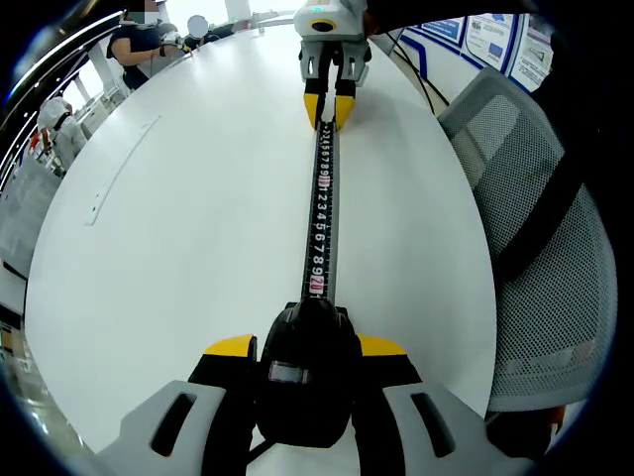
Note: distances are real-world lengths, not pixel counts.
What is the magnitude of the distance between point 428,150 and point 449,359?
262 millimetres

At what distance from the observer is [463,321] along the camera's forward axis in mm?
156

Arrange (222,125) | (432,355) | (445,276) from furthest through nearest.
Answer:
(222,125), (445,276), (432,355)

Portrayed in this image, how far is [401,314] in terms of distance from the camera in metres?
0.163

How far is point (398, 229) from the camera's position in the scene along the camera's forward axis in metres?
0.195

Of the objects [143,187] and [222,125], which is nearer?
[143,187]

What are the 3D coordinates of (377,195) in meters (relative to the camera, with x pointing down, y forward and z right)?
(-0.048, 0.210, 0.069)

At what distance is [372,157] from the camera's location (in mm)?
234

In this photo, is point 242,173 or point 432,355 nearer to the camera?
point 432,355

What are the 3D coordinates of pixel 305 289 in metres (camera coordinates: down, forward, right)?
(0.040, 0.171, -0.006)

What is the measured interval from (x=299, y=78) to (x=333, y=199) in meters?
0.337

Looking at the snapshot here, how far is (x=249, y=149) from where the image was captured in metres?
0.246

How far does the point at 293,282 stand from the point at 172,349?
0.139 meters

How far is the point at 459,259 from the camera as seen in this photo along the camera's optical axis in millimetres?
181

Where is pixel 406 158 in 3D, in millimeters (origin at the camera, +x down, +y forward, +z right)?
(-107, 235, 121)

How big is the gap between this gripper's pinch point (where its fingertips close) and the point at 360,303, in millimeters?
65

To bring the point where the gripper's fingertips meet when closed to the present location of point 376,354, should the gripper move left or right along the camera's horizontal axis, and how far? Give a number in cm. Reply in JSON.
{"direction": "right", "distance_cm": 2.8}

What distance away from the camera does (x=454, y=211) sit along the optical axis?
20.2 centimetres

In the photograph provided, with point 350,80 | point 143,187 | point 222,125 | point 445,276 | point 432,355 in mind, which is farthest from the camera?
point 222,125

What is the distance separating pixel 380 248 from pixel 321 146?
14.1cm

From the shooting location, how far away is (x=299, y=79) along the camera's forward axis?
1.121ft

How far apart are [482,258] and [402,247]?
0.108m

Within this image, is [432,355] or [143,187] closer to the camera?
[432,355]

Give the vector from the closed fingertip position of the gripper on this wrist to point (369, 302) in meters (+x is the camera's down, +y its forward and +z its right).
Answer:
(-0.006, 0.053, 0.045)

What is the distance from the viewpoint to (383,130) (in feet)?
0.848

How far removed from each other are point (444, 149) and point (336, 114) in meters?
0.170

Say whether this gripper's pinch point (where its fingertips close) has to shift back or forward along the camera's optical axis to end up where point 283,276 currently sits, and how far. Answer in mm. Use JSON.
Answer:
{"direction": "forward", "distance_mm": 62}
